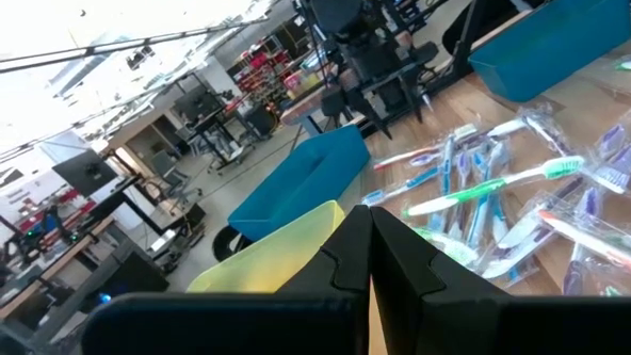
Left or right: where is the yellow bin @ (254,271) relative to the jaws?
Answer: left
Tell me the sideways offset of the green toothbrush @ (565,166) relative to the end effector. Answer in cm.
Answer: right: 18.7 cm
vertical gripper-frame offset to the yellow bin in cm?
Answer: down: 26.0 cm
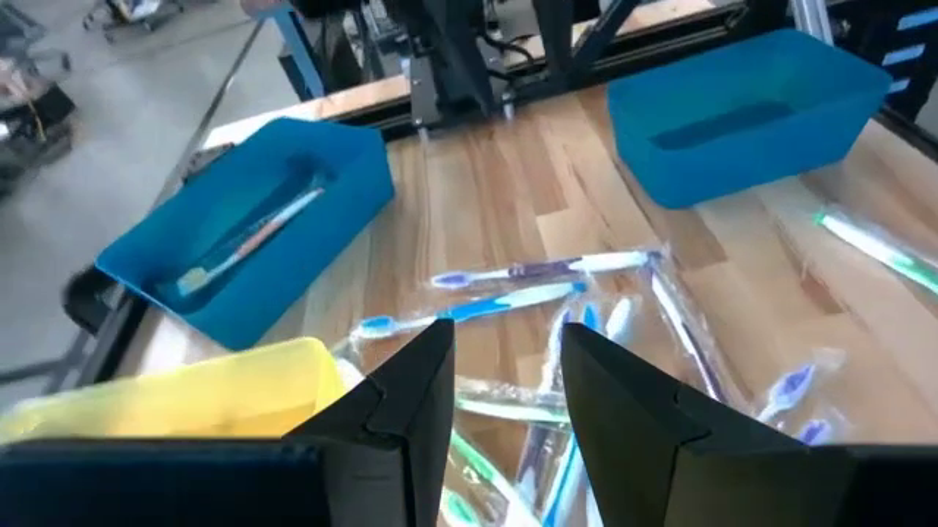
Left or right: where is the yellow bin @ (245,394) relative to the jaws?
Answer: left
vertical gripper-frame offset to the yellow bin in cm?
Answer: down: 16.1 cm
